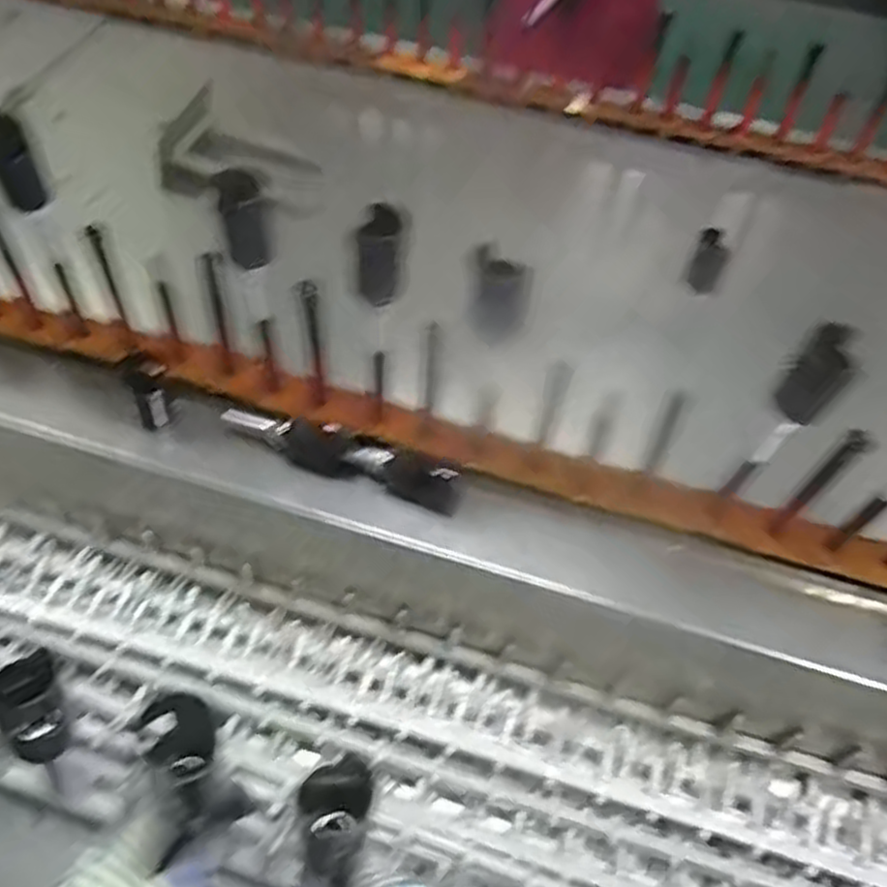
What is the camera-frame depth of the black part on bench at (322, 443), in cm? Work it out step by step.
Edges: (282, 452), (351, 473)
Real span across the view ≈ 6.9 cm
Apparent span = √((351 − 282)² + (473 − 452)²) = 72 px
Focal length ≈ 770 px
Depth = focal length × real span / apparent span = 770 × 6.9 / 72 = 73.8 cm
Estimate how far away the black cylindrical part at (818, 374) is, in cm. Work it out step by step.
Edges: (851, 328), (786, 419)
Real span across the view ≈ 7.8 cm
Apparent span = √((851 − 786)² + (419 − 328)²) = 112 px
Depth = focal length × real span / apparent span = 770 × 7.8 / 112 = 53.6 cm
